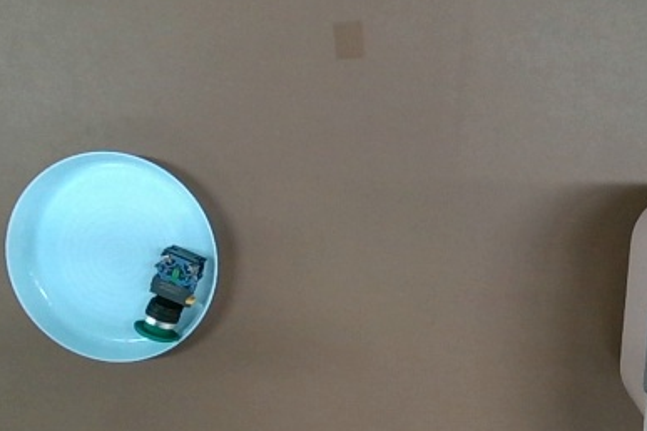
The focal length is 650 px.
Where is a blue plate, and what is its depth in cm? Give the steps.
Location: (94, 223)
Opposite edges: (111, 152), (111, 361)
Span in pixels = 361 − 152 = 209 px
Real span ≈ 18.4 cm
Depth = focal length × real span / span in pixels = 650 × 18.4 / 209 = 57.2 cm
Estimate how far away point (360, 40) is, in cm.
53.8
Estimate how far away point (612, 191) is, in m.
0.55
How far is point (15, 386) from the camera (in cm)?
60.6
